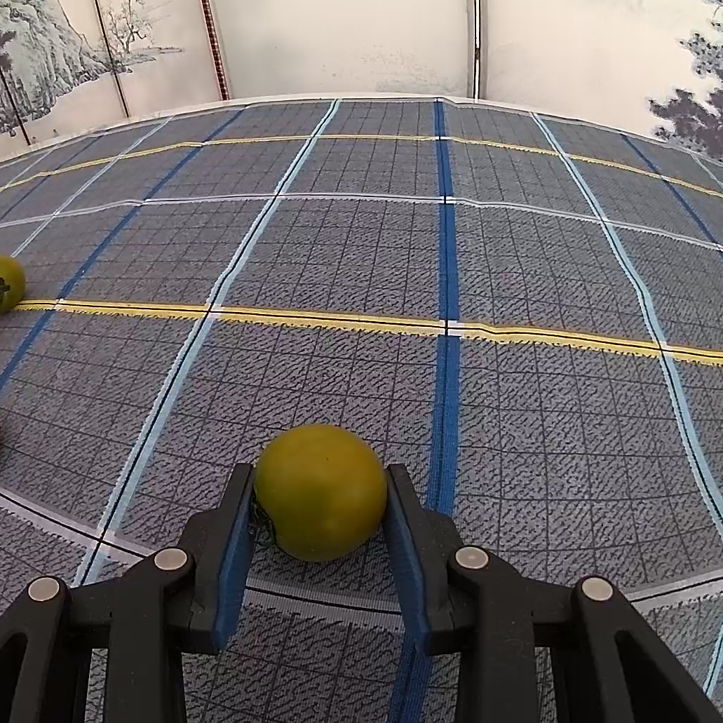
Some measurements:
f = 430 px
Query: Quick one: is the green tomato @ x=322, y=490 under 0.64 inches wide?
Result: No
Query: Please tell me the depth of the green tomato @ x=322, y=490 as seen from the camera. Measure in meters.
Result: 0.101 meters
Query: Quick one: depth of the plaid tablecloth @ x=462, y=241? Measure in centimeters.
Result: 21.1 centimeters
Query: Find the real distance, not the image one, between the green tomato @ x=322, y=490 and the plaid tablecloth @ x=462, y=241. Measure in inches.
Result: 6.4 inches
